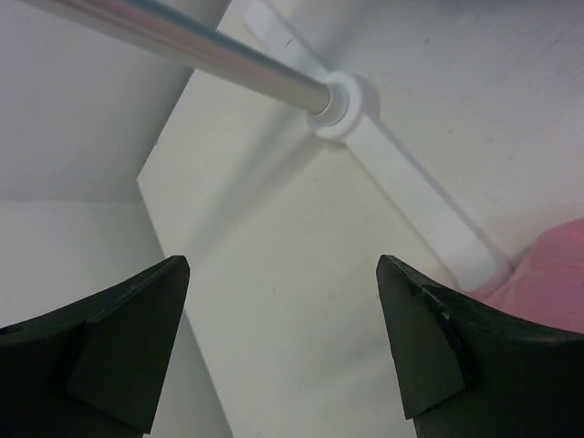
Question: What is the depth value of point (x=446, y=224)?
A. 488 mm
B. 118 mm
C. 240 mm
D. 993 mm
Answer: C

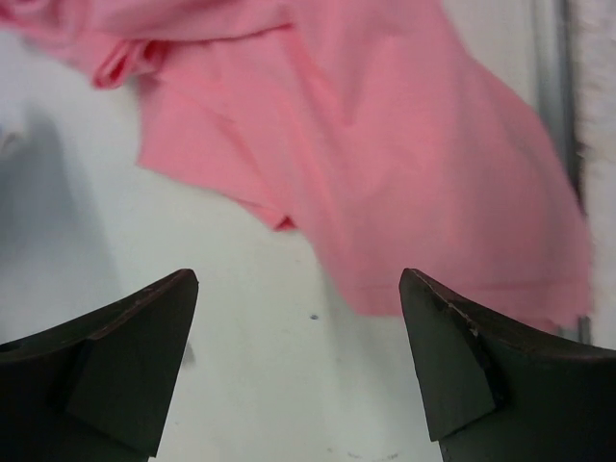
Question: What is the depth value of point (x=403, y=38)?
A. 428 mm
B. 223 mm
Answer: B

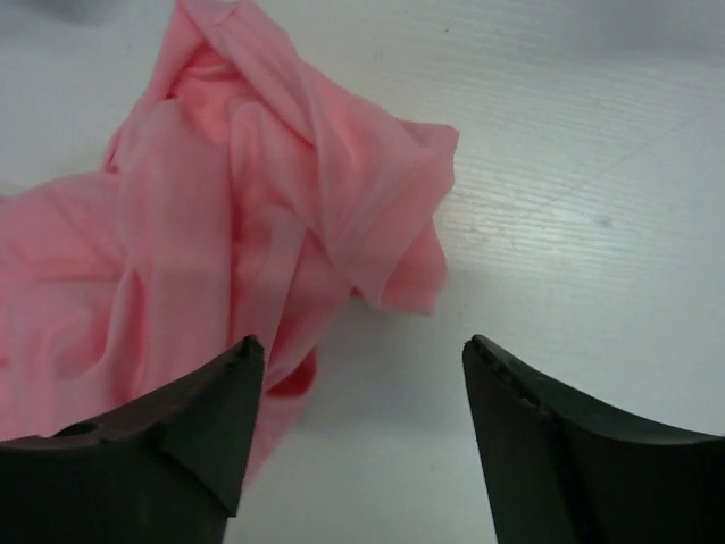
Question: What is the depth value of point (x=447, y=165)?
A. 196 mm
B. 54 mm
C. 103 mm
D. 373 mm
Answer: A

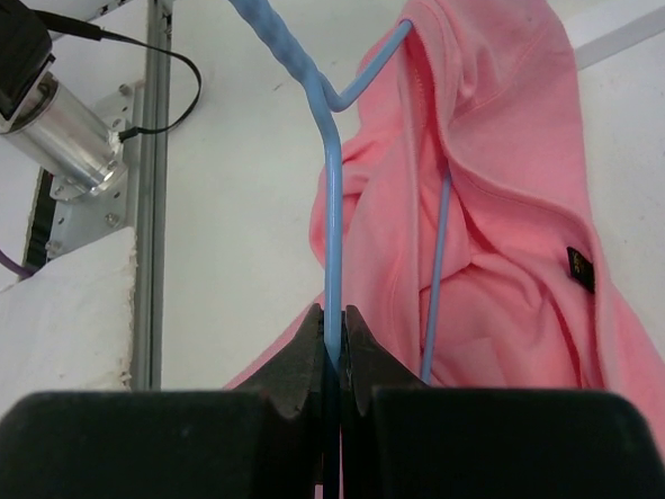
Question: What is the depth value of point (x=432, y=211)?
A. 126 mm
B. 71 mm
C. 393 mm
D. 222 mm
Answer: D

